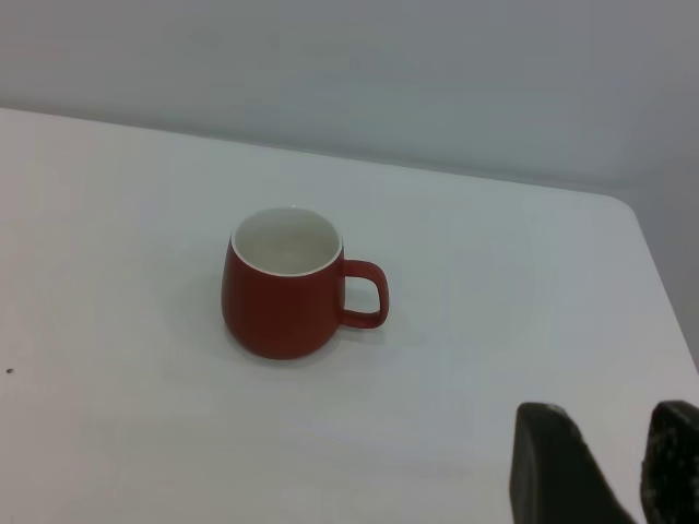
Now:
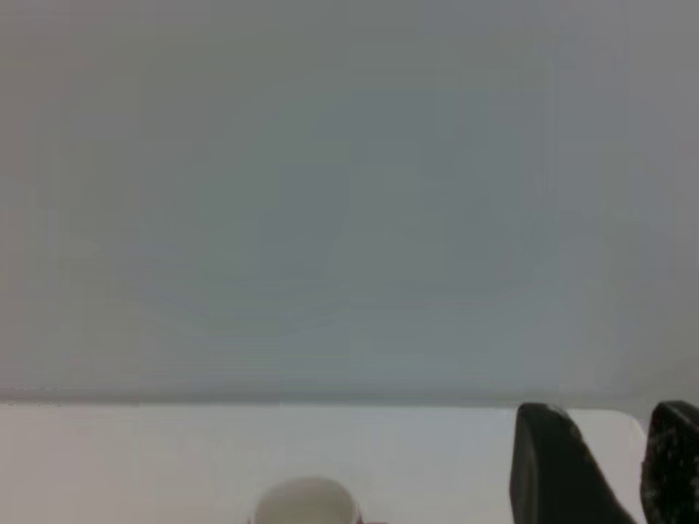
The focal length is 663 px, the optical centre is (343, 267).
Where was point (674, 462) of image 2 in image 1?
on the gripper
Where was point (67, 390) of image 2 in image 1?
[27, 101]
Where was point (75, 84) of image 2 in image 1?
out of view
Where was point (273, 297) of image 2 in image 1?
[258, 22]
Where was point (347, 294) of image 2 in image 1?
[342, 29]
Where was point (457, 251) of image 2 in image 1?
out of view
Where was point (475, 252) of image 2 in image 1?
out of view
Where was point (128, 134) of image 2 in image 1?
out of view
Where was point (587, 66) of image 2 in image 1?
out of view
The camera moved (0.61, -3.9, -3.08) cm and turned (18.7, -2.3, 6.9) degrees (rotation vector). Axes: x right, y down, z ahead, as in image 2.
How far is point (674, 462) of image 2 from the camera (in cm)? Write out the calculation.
Match in image 1: it moves with the camera, so can't triangulate
Depth ≈ 11.7 cm
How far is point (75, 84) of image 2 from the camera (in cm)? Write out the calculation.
Match in image 1: out of view, so can't triangulate
Depth ≈ 59.6 cm
